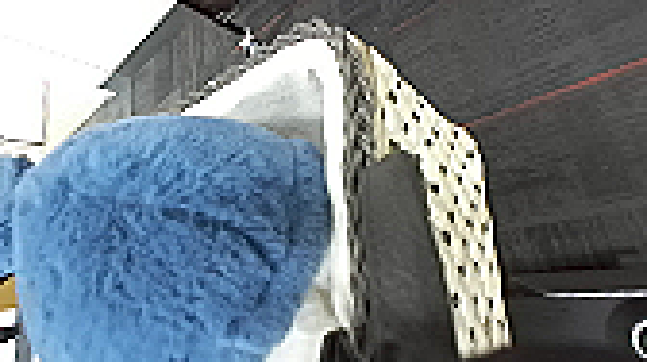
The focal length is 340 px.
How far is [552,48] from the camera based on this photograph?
0.68 metres

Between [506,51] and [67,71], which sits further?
[67,71]

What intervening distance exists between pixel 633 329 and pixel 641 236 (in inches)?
6.33

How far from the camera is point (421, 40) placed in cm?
84.9

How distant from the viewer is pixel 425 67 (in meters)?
0.84

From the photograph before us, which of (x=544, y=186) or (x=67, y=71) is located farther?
(x=67, y=71)

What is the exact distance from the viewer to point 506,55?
0.73m

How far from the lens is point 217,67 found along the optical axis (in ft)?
4.57

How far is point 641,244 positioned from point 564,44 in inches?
15.70

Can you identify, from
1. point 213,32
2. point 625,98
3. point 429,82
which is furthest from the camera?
point 213,32

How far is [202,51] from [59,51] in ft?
2.35

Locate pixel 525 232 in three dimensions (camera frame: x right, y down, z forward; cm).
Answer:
(43.1, 10.0, 68.1)

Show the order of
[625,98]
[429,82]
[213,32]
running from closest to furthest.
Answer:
[625,98] → [429,82] → [213,32]

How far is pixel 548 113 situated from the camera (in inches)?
26.44

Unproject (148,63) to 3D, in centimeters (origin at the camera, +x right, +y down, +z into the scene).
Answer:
(-88.9, -64.6, 179.4)

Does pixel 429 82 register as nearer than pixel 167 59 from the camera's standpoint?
Yes

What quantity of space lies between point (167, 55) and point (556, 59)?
5.325 ft

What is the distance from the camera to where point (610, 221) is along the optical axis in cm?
60.2

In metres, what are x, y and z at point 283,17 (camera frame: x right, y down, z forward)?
(-0.108, -0.583, 1.170)

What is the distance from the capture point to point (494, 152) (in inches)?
28.63

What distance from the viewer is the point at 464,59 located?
2.563 ft

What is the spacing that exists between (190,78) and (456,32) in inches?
45.34

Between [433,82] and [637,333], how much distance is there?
0.61 metres
